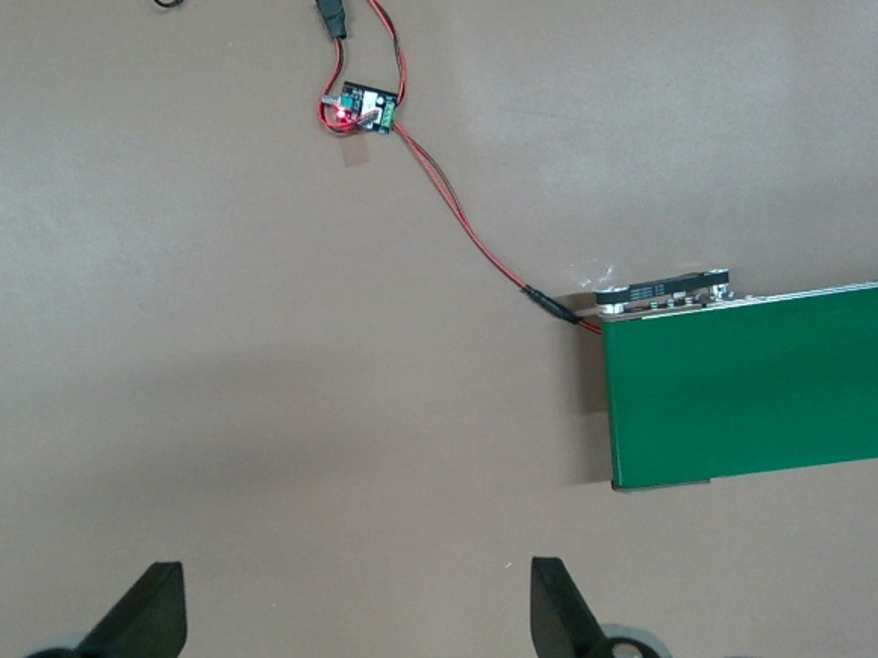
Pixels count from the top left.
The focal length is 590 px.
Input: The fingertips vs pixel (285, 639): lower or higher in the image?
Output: higher
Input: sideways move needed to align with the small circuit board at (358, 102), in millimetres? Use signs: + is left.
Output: 26
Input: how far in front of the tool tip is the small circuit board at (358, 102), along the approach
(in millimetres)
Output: 371
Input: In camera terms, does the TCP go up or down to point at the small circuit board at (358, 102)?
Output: up
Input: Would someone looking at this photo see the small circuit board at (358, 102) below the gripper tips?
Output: no
